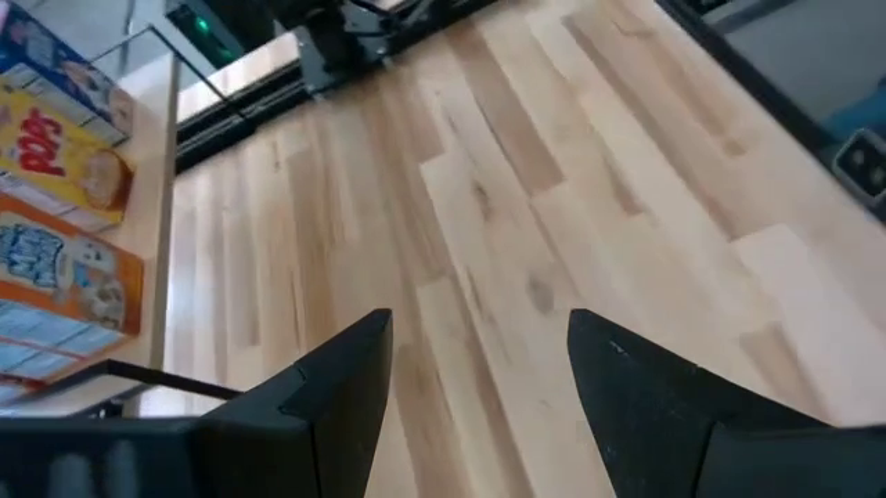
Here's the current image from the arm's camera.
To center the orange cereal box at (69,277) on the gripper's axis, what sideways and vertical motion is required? Left: 26.2 cm, down: 6.1 cm.
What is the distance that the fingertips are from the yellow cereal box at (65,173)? 41.8 cm.
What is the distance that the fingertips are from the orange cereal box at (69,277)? 32.1 cm.
